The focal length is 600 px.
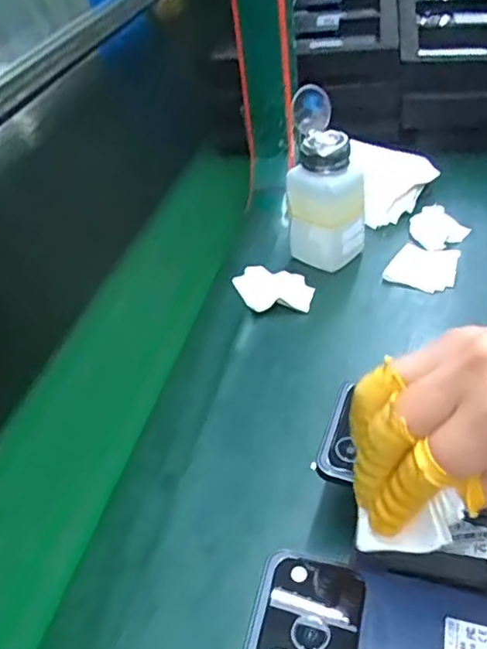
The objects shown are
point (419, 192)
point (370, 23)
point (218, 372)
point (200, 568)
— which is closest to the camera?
point (200, 568)

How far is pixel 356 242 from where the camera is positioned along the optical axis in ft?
1.750

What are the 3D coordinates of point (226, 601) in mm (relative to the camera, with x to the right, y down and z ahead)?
(-10, 150, 307)

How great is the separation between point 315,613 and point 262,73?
48.8 centimetres

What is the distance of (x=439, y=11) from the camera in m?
0.835

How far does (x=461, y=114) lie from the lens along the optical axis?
0.685 m

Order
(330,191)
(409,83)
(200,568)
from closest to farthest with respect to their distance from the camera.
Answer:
(200,568) → (330,191) → (409,83)

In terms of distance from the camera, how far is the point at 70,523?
372 millimetres

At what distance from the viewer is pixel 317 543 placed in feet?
1.057

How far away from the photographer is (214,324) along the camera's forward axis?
0.502 m

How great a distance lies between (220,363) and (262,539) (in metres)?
0.162

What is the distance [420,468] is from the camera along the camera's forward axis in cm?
22.0

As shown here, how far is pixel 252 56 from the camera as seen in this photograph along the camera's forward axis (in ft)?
1.936

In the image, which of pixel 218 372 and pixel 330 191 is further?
pixel 330 191

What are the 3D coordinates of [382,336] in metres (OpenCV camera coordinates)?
(0.112, 0.011, 0.478)

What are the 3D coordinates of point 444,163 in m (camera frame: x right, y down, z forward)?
(0.213, -0.163, 0.648)

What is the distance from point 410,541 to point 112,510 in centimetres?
19.5

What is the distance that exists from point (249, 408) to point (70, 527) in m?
0.140

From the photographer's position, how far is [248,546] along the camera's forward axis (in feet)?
1.089

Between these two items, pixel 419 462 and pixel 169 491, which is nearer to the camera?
pixel 419 462

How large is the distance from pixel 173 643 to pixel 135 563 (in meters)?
0.054

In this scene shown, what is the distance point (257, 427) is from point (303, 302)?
13.5 cm
